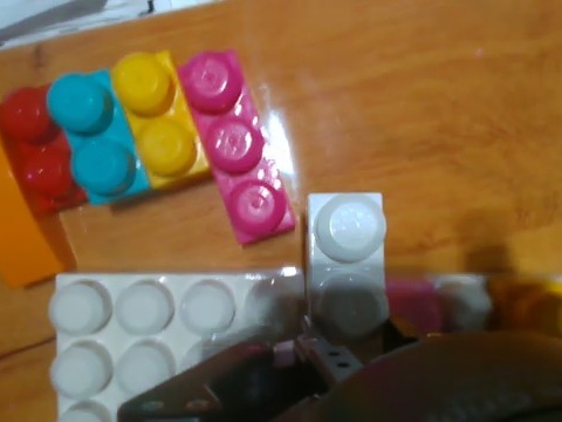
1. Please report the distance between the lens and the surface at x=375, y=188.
Approx. 0.298 m.
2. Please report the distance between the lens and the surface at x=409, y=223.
Approx. 0.298 m.
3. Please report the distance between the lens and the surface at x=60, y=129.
Approx. 0.267 m.
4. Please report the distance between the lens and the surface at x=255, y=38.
Approx. 0.297 m.
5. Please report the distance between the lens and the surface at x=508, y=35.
Approx. 0.298 m.
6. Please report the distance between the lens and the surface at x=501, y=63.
Approx. 0.298 m.
